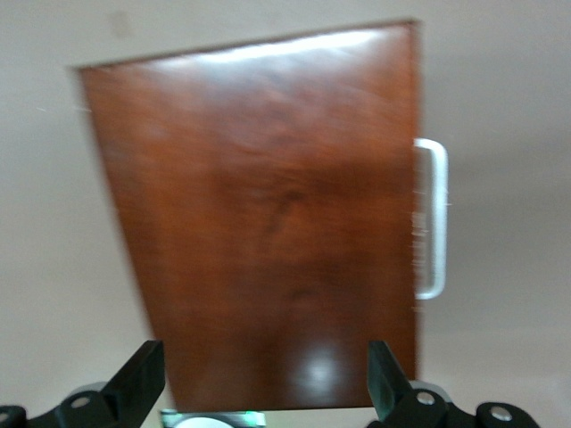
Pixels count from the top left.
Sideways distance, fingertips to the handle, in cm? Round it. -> 21 cm to the right.
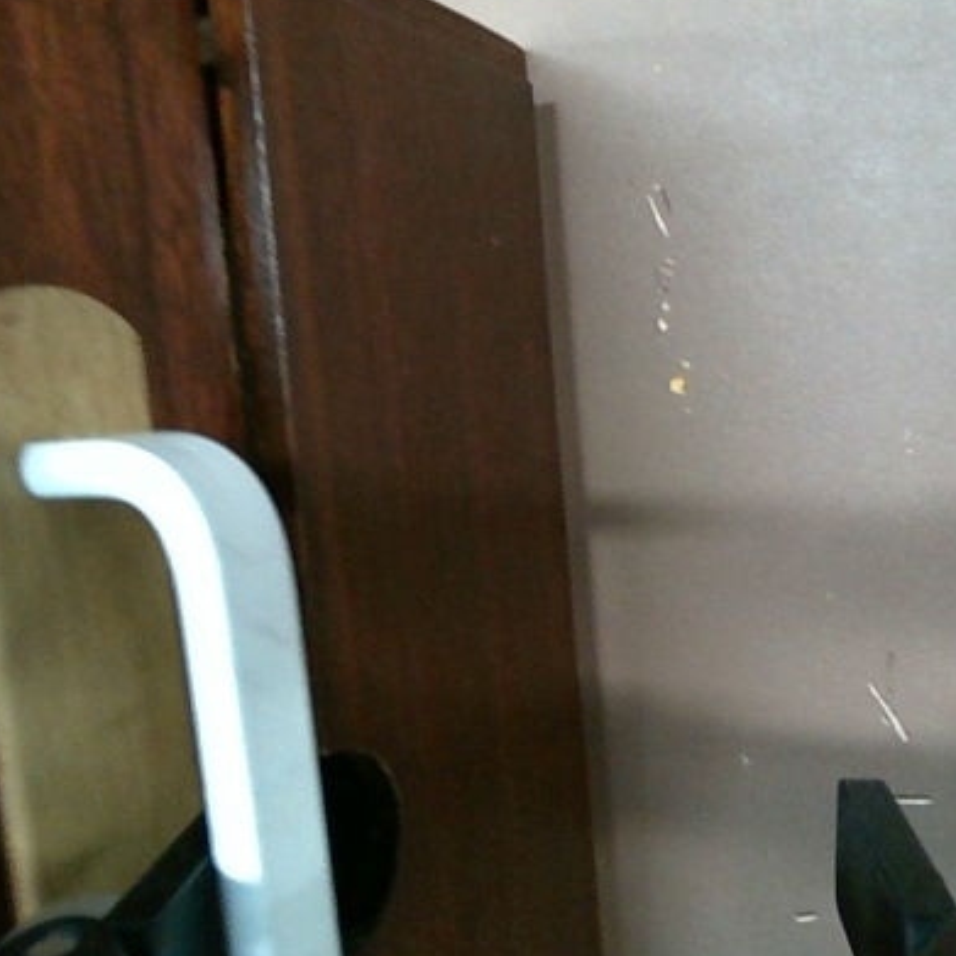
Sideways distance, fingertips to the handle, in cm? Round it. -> 4 cm to the left.
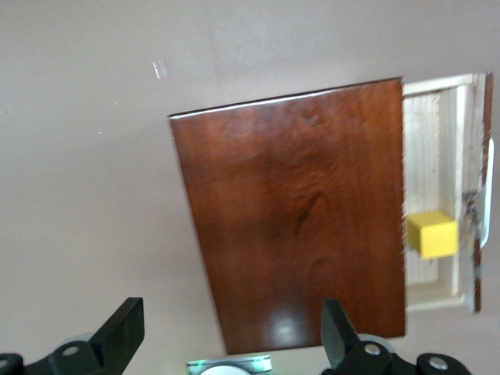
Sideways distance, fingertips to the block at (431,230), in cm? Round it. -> 26 cm to the right.
